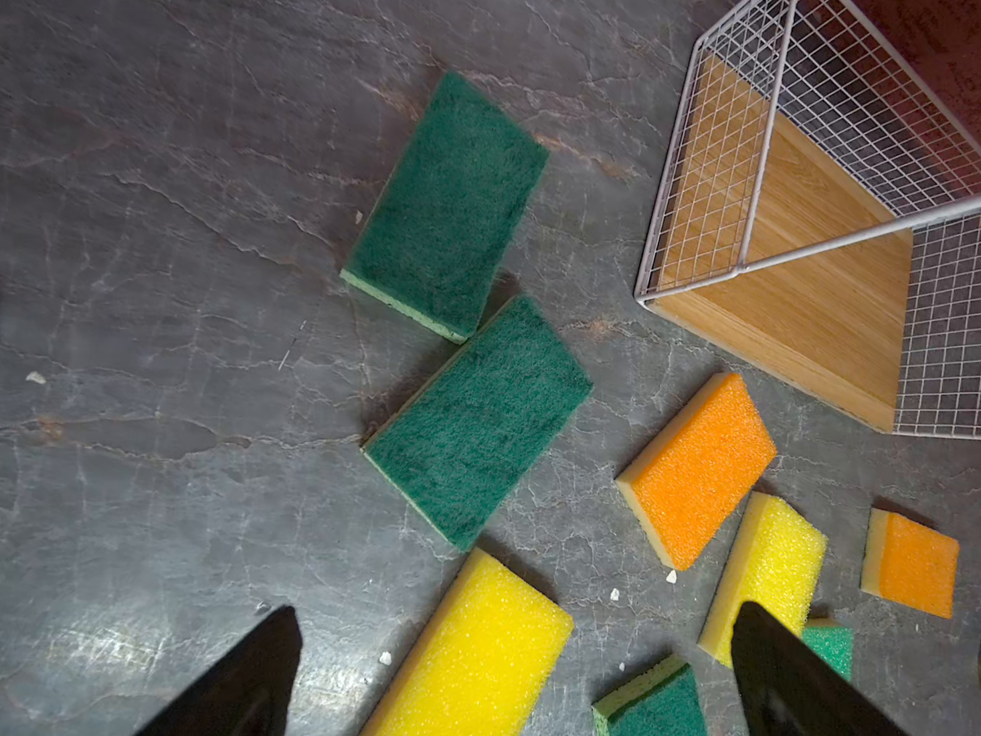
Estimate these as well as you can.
**Because of the orange-topped sponge at column 701, row 464, which side of the frame is the safe lane, left or right?
[A] right [B] left**
B

**Left or right: which direction should I push the orange-topped sponge at column 701, row 464 to close its gap with the photo's centre line?
[A] left [B] right**
A

